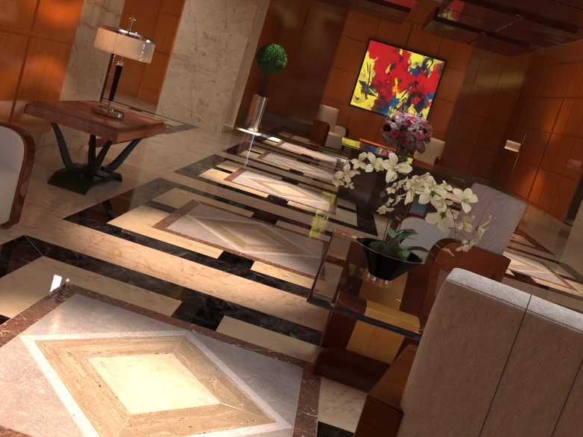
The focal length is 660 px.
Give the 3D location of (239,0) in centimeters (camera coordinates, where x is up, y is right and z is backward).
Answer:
(398, -95, -1186)

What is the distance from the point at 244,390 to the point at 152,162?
4.79 metres

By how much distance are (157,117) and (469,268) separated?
830 cm

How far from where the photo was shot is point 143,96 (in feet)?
44.8

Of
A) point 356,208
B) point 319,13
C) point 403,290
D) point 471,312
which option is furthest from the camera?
point 319,13

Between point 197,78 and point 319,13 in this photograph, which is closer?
point 197,78

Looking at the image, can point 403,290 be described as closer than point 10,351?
No

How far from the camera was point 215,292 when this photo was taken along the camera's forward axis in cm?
386

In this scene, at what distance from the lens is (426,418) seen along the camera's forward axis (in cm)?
171

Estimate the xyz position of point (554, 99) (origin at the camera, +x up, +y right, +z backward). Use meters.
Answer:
(2.73, 6.01, -15.10)

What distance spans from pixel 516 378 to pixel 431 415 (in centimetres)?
24

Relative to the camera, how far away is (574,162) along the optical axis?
504 inches

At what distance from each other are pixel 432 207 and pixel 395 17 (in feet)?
23.4

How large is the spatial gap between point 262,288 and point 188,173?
332 cm

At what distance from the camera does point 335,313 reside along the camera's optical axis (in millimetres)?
3130

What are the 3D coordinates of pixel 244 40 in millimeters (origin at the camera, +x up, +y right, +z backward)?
(3272, -864, -11976)

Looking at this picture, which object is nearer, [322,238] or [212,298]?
[212,298]

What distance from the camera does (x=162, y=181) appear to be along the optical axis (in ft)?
21.1

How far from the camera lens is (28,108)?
476 centimetres

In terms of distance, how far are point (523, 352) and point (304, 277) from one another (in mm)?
3174

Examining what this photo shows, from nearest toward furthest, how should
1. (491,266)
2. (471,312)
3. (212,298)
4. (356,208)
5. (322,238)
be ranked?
(471,312) → (212,298) → (491,266) → (322,238) → (356,208)

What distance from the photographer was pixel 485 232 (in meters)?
4.66

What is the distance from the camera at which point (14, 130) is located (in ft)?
12.1
